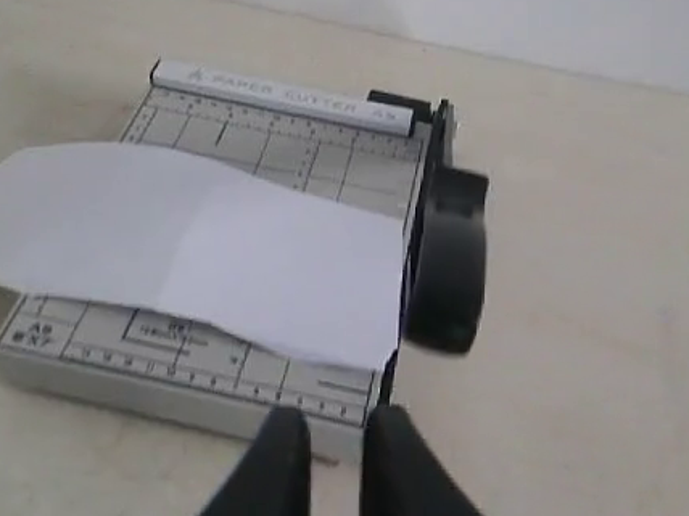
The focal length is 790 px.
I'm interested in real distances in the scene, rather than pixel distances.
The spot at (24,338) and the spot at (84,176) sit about four inches from each other.
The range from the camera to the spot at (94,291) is fifteen inches.
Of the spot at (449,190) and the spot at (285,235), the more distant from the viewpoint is the spot at (285,235).
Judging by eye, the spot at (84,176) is seventeen inches from the camera.
